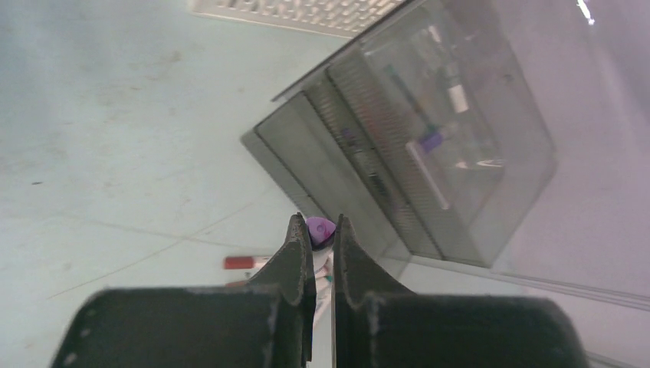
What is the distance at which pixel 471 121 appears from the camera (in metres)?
0.385

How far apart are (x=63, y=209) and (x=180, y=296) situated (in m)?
0.323

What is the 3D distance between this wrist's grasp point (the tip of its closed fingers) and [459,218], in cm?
19.1

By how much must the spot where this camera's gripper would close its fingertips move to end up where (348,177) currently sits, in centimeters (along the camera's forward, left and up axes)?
(27.2, -2.8, 2.5)

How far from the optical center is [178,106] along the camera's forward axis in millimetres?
330

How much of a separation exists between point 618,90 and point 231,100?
0.464 metres

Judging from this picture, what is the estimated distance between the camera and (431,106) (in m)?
0.343

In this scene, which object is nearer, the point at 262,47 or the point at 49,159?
the point at 49,159

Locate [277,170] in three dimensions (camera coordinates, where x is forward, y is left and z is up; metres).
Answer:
(0.346, 0.052, 0.014)

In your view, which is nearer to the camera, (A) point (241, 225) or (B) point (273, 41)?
(A) point (241, 225)

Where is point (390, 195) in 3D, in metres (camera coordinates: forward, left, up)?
(0.353, -0.067, -0.012)

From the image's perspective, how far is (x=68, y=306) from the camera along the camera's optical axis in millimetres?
276

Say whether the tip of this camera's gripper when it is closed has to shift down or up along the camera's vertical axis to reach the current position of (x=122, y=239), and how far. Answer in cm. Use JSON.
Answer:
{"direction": "down", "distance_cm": 3.4}

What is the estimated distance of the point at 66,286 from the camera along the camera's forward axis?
276 mm

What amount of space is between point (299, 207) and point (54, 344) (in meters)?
0.248

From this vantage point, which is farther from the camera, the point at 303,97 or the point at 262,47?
the point at 262,47

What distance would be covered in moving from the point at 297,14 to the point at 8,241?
0.339 m

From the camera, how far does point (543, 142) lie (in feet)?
1.214

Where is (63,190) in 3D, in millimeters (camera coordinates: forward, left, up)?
(279, 226, -5)

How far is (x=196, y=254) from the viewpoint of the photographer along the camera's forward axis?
0.331 meters

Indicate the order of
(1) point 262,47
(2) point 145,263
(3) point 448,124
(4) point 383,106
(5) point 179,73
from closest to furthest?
(4) point 383,106
(2) point 145,263
(5) point 179,73
(3) point 448,124
(1) point 262,47

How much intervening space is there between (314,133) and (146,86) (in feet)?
0.567

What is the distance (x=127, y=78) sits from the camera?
0.308 metres

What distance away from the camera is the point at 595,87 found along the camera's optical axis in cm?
41.4

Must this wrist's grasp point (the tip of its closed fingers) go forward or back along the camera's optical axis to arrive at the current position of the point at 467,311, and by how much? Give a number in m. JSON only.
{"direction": "back", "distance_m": 0.117}

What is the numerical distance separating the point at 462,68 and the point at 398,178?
0.510ft

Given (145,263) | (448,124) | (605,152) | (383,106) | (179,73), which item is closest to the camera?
(383,106)
